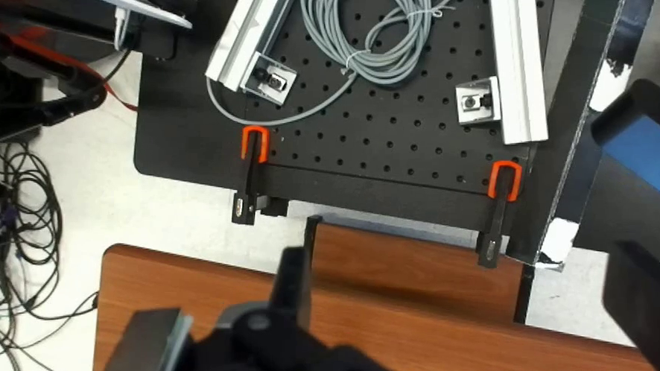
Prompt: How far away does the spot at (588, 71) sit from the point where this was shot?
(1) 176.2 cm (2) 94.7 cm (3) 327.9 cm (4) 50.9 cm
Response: 4

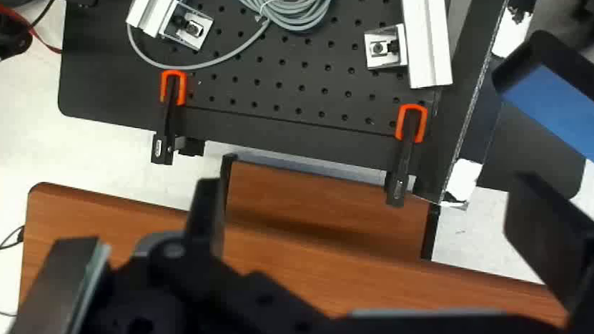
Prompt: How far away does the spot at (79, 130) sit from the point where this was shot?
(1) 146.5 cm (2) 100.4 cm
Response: 1

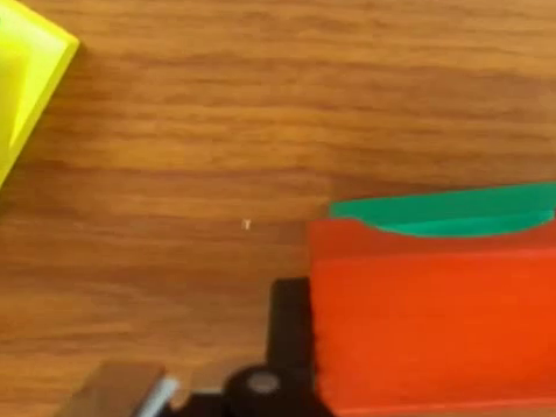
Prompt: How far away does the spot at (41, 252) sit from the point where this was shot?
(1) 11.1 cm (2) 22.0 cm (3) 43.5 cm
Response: 2

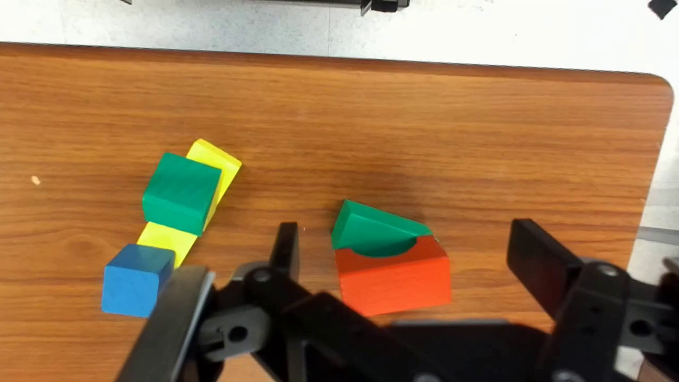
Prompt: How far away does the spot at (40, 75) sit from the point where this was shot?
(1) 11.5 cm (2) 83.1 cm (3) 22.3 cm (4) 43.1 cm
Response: 3

